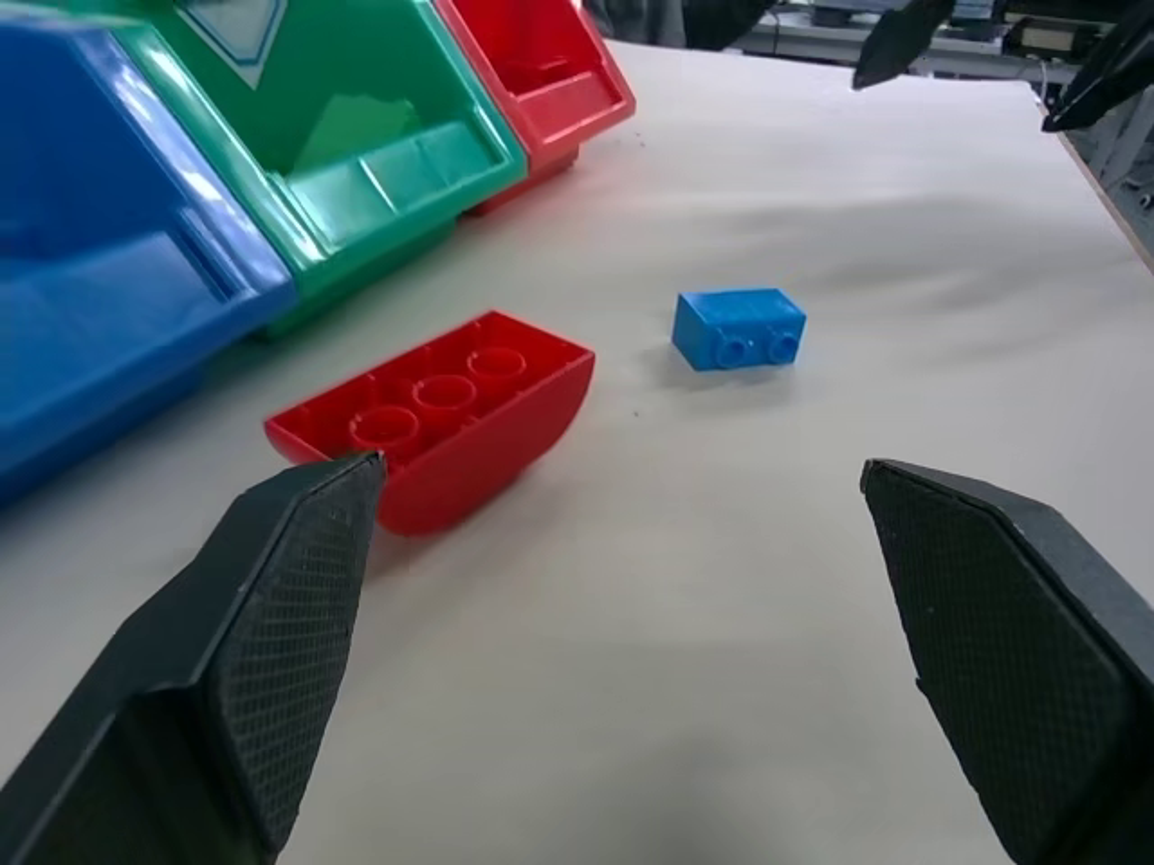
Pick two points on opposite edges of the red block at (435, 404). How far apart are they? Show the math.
Physical size ≈ 3.7 cm
Edge pixels: (409, 351), (483, 503)
Apparent size = √((483 − 409)² + (503 − 351)²) = 169 px
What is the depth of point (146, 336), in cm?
14.4
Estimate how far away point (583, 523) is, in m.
0.154
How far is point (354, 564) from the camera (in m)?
0.091
